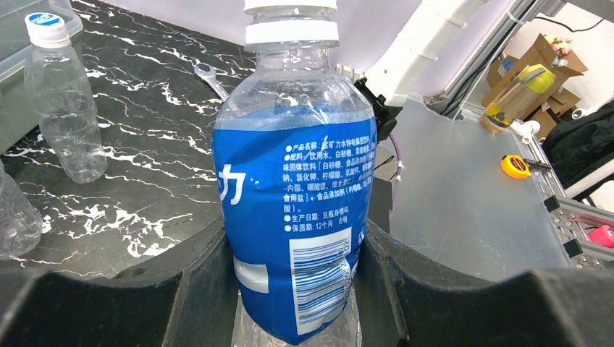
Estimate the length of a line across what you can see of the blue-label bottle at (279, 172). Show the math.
True size ≈ 5.1 cm
Endpoints: (215, 172), (373, 172)
Size in the image = 373 - 215 = 158 px
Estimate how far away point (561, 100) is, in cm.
211.8
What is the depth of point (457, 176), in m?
0.662
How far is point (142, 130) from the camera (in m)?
0.507
